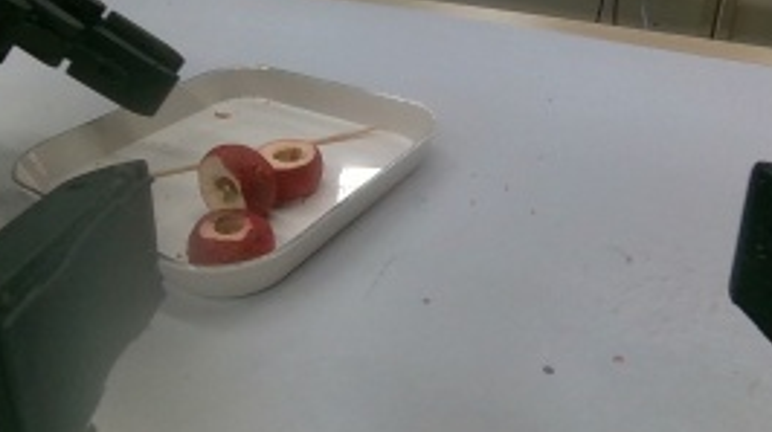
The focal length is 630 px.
Which way would a fan aimed from the thin wooden skewer at pixel (361, 131) at the red apple slice at pixel (230, 236) push the air, left or right as seen by the camera?

left

Suppose the planner mirrors the frame horizontally. Which side, right or left, holds the tray at pixel (239, 105)?

right

If the arm drove the camera straight at either of the red apple slice at pixel (230, 236) or the thin wooden skewer at pixel (361, 131) at the same speed, which would leave less time to stop before impact?

the red apple slice

If the red apple slice at pixel (230, 236) were nudged slightly rightward in the image, would it get farther sideways from the thin wooden skewer at pixel (361, 131)?

no

When painting this scene from back to front, would the thin wooden skewer at pixel (361, 131) be painted before the red apple slice at pixel (230, 236)?

yes

